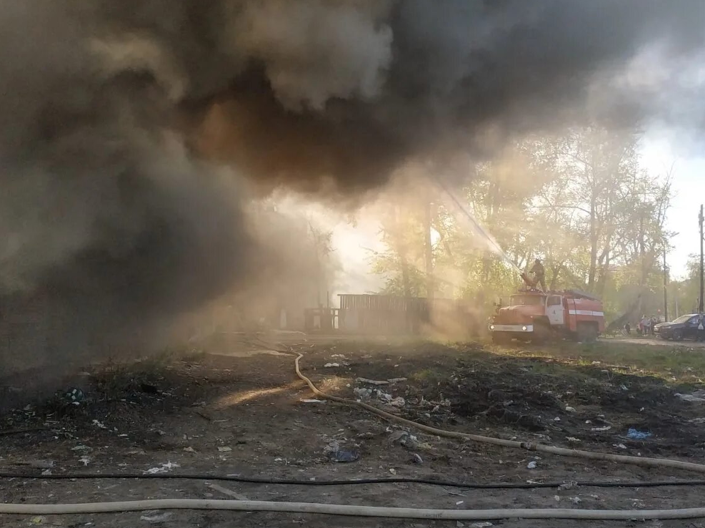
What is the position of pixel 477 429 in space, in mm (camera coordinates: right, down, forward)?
(1398, 1850, 8002)

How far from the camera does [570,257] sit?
35.9 metres

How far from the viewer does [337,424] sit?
8028mm

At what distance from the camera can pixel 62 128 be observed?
9556 mm

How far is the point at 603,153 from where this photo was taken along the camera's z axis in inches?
1281

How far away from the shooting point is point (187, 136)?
38.6ft

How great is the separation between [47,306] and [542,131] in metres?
8.14

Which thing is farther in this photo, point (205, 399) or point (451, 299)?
point (451, 299)

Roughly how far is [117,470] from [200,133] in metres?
7.15

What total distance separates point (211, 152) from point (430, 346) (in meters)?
9.37

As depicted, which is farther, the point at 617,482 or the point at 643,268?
the point at 643,268

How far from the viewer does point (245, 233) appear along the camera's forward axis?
535 inches

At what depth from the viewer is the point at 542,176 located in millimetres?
30004

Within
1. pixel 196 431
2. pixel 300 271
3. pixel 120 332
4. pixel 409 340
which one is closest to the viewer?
pixel 196 431

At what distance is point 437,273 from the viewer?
33.9m

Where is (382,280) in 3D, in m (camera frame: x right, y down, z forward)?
(1.56, 0.86, 37.63)

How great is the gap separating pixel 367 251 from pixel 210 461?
2930 cm

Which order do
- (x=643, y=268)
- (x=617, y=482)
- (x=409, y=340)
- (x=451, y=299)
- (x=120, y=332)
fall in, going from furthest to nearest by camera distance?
(x=643, y=268) > (x=451, y=299) > (x=409, y=340) > (x=120, y=332) > (x=617, y=482)

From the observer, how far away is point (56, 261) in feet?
31.6

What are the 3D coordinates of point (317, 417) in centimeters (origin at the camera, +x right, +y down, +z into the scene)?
(-41, 180, 836)

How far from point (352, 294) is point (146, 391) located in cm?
2009

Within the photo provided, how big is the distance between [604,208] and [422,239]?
9.57 m

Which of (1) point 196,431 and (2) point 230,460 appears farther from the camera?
(1) point 196,431
